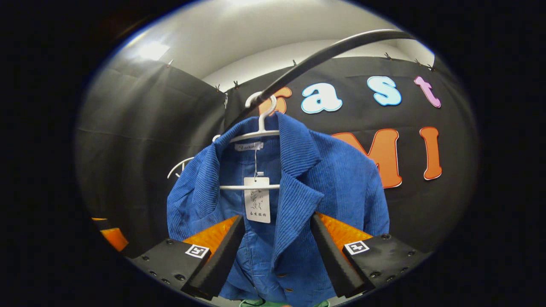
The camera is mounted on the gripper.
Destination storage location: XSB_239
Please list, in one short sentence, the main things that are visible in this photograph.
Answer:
The photograph shows a blue jacket with a white tag on a white hanger, a black rail, a dark backdrop with colourful letters, and two gripper fingers.
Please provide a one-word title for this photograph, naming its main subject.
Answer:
Jacket
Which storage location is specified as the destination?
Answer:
The specified destination is storage location XSB_239.
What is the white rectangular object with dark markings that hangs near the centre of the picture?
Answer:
A hanging product tag
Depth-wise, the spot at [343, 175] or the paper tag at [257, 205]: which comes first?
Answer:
The spot at [343, 175].
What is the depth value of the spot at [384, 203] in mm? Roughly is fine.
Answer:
163 mm.
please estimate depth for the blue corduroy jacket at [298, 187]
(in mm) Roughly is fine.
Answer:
157 mm.
